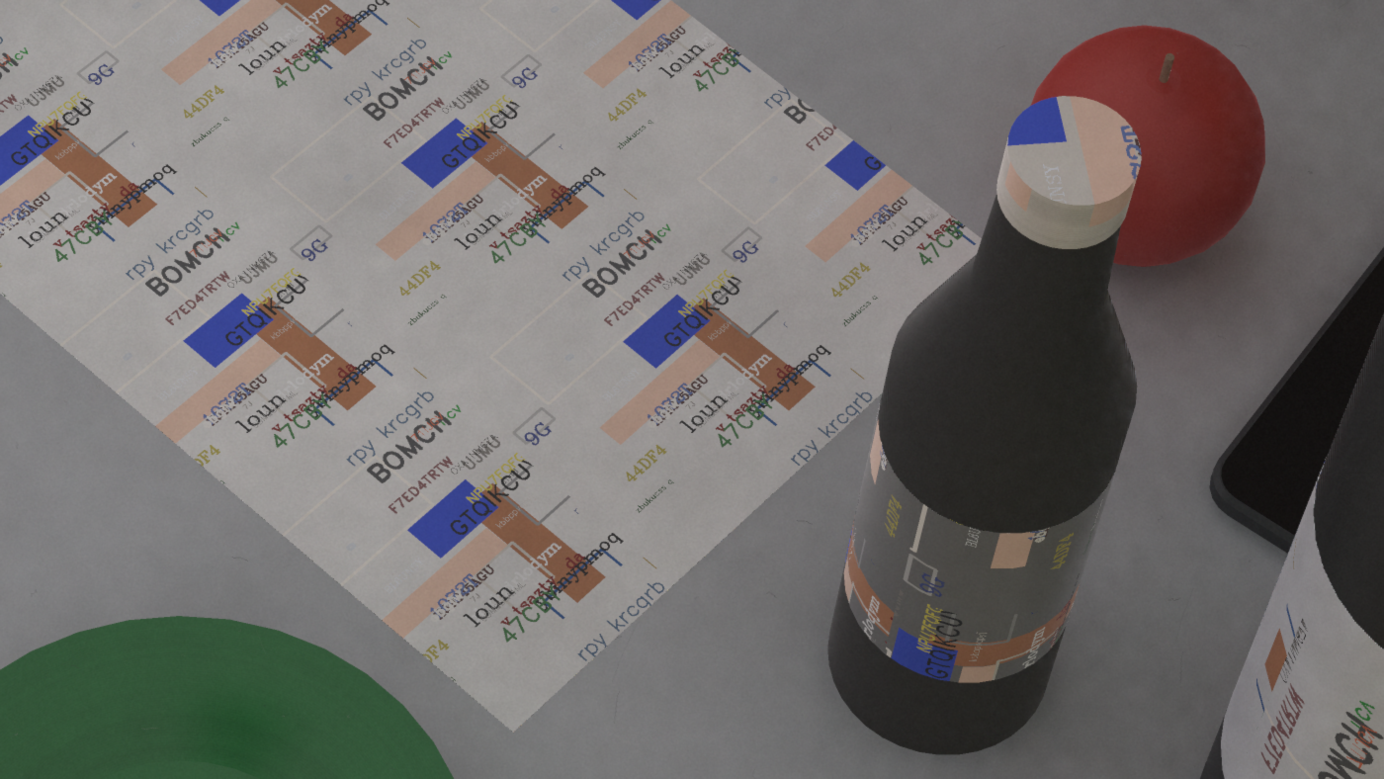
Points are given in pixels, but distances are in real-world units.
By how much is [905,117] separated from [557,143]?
0.10m

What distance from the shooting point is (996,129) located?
1.22 metres

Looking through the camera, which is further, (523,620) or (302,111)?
(302,111)

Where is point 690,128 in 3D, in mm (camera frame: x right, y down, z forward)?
(0, -76, 1210)

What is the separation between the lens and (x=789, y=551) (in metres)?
1.14

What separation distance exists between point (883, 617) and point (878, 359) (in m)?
0.13

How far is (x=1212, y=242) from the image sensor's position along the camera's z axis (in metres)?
1.17

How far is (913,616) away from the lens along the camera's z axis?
3.453 ft

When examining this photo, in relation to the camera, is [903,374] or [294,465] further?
[294,465]

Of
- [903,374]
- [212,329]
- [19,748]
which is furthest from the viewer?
[212,329]

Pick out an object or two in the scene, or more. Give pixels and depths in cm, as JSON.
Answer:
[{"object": "bottle", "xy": [994, 451], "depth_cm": 98.5}]

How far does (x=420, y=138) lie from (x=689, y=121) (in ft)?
0.26

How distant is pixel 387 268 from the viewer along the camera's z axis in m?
1.18

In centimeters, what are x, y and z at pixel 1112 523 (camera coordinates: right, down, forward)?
(11.6, 3.7, 114.9)

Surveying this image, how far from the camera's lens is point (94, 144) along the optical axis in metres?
1.19

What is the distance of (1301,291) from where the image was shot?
119.7cm

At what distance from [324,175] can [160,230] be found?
0.05m

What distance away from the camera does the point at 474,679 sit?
3.631ft
